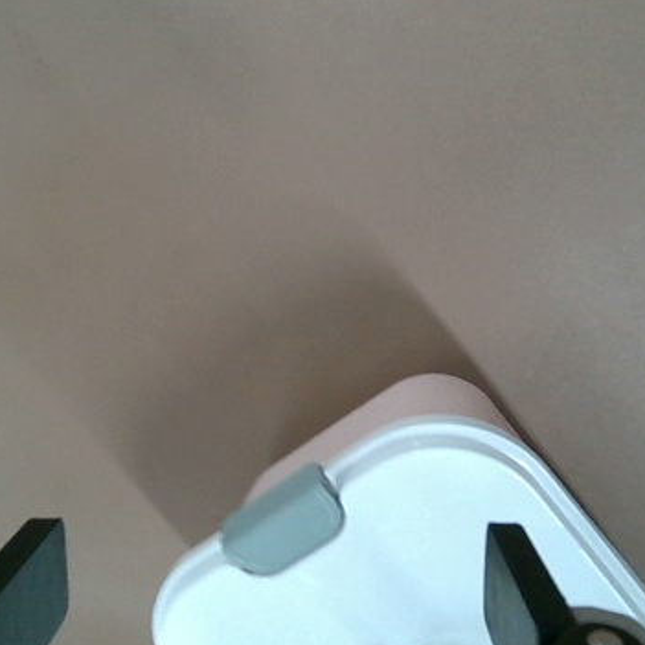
Prompt: For the tool to point directly at the lid @ [462, 579], does it move up or down in the camera picture? Reply in plain English.
Response: It has to go down to point at the lid @ [462, 579].

Prompt: Work out how far the lid @ [462, 579] is from the camera's viewpoint. [centimeters] Reply in plain English.
Response: I'd estimate 34.5cm.

Prompt: Operator check: the lid @ [462, 579] left or right of TCP? Reply in plain English.
Response: Looks like right.

